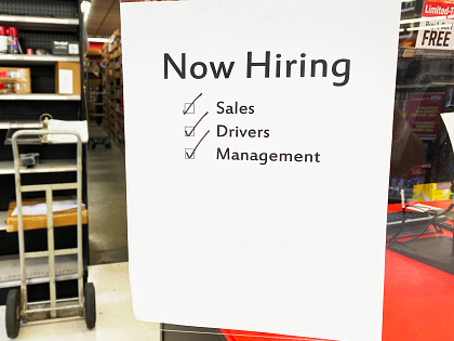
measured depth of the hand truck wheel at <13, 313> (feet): 10.2
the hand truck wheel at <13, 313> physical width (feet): 0.3
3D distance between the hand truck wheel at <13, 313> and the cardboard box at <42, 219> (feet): 1.8
